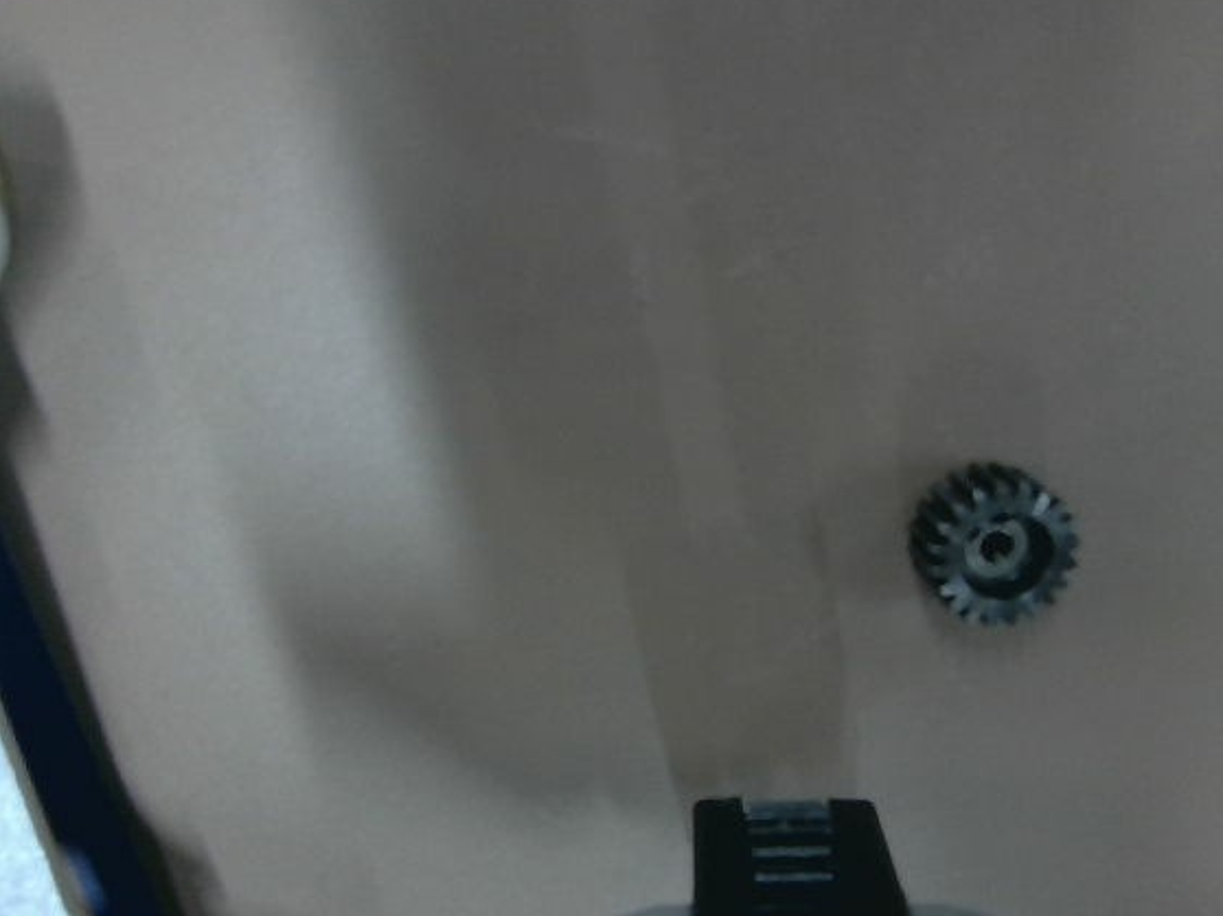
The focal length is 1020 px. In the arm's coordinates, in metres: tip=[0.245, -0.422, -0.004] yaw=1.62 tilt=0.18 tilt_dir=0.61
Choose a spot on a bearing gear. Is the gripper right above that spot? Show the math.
Bearing gear: at (993, 540)
Going straight down, the gripper lands at: (780, 849)
Offset right in the image: about 0.031 m
Offset up in the image: about 0.054 m
Image right, in the arm's axes = (cos(yaw), sin(yaw)) = (cos(1.62), sin(1.62)) = (-0.049, 0.999)
Image up, in the arm's axes = (-sin(yaw), cos(yaw)) = (-0.999, -0.049)
Move = offset right * image right + offset up * image up = 0.031 * (-0.049, 0.999) + 0.054 * (-0.999, -0.049) = (-0.055, 0.028) m
Goal = tip + move = (0.245, -0.422) + (-0.055, 0.028) = (0.190, -0.394) m
Length of the move = sqrt((-0.055)^2 + 0.028^2) = 0.062 m
Lined up (within 0.02 m)? 0.062 >= 0.02, so no
